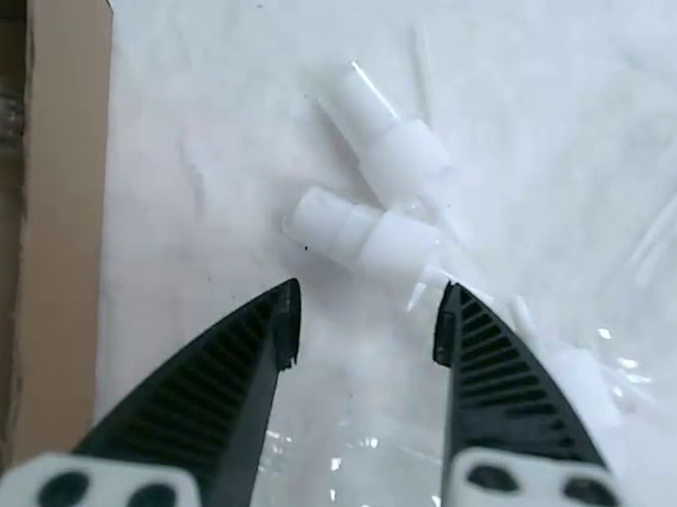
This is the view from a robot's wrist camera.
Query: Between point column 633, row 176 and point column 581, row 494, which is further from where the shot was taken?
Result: Point column 633, row 176, it's more distant.
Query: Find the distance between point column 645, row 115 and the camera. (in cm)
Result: It's 18.5 cm away.
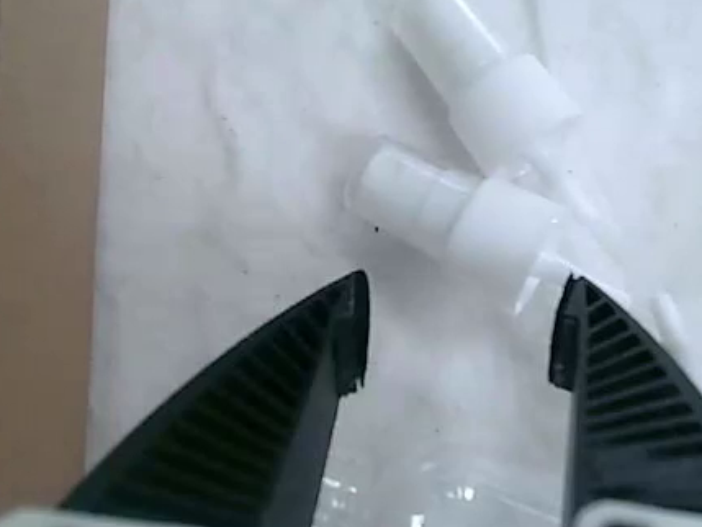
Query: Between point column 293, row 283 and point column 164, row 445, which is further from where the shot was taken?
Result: Point column 293, row 283, it's more distant.
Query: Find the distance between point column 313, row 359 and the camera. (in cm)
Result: It's 11.8 cm away.
